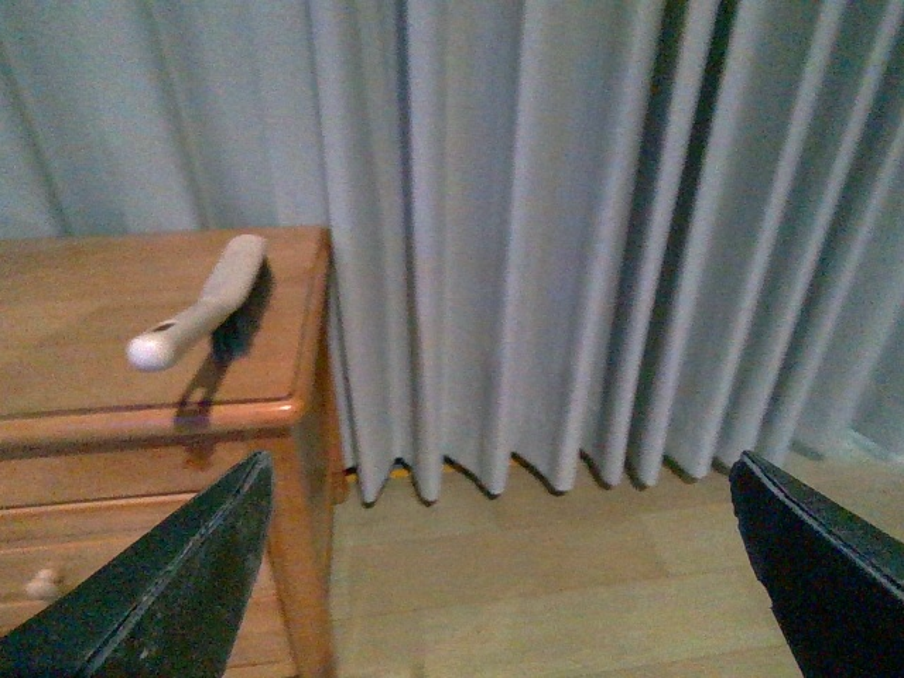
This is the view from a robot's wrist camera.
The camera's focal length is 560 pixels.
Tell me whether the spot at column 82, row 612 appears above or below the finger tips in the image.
Below.
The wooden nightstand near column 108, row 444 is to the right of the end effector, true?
No.
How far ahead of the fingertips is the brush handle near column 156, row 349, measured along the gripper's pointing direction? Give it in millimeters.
245 mm.
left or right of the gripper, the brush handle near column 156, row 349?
Left.
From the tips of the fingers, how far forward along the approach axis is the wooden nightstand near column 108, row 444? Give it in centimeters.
26.7 cm.
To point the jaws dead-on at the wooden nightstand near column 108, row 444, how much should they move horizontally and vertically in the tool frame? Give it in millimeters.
Left by 282 mm, down by 220 mm.
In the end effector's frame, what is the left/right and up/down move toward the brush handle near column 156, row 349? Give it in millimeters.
Left by 207 mm, down by 120 mm.
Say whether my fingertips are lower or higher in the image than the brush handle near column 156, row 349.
Lower.
